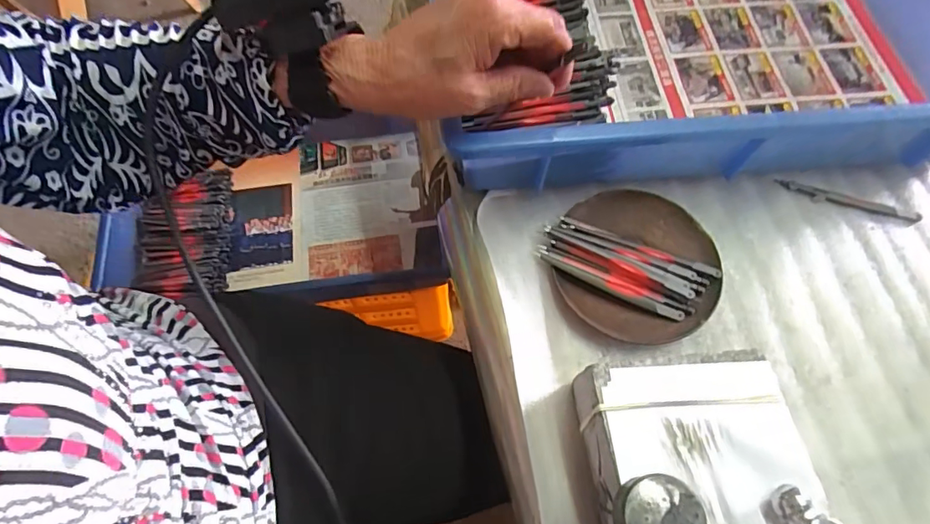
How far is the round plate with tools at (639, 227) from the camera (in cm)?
35.8
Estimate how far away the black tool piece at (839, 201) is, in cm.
38.9
